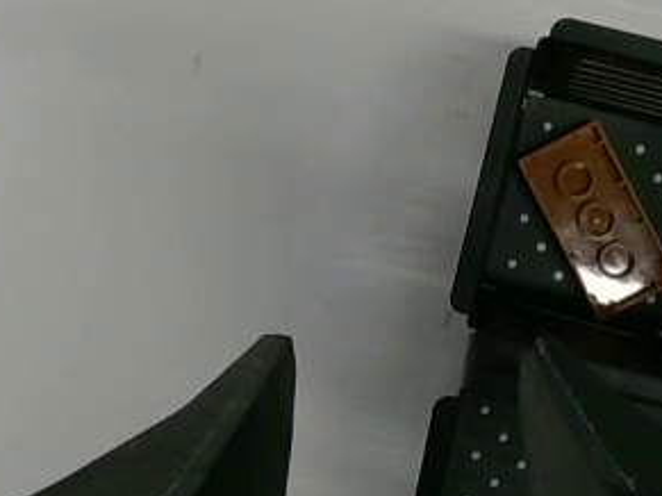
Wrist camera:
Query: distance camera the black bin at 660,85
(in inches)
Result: 9.2 inches or so.
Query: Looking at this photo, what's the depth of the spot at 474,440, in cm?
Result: The spot at 474,440 sits about 32.7 centimeters away.
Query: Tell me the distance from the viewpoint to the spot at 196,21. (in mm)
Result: It's 340 millimeters away.
